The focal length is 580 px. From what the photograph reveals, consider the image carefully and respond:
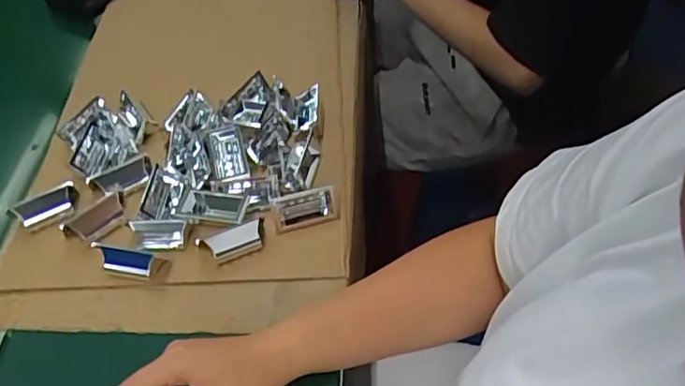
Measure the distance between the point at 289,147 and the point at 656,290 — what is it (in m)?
0.426

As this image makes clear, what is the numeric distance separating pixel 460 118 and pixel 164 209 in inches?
20.72

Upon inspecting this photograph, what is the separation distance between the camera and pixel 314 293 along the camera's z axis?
525mm

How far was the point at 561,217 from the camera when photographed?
0.389 meters

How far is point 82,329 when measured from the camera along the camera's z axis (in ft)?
1.670

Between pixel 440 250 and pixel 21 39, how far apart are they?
0.755m

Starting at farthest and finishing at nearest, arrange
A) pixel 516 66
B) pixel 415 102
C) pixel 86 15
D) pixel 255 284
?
pixel 415 102 → pixel 86 15 → pixel 516 66 → pixel 255 284

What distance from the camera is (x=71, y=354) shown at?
49.6 cm

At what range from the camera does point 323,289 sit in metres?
0.526

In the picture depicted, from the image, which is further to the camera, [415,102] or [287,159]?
[415,102]

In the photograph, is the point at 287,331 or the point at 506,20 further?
the point at 506,20

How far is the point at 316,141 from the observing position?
62.3 centimetres

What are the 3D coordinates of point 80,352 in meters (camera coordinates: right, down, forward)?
(-0.226, 0.137, 0.496)

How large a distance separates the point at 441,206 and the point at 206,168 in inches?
27.22

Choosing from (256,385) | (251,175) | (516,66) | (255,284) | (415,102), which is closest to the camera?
(256,385)

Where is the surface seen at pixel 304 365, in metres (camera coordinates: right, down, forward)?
(-0.029, 0.133, 0.445)

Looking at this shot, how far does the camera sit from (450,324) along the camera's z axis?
48.5 centimetres

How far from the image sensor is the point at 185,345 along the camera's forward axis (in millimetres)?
408

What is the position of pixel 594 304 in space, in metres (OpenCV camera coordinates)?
(0.133, 0.059, 0.304)

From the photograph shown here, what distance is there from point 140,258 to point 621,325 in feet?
1.298

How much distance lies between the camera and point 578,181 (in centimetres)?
38.2

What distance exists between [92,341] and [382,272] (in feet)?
0.850

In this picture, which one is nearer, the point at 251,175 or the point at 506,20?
the point at 251,175
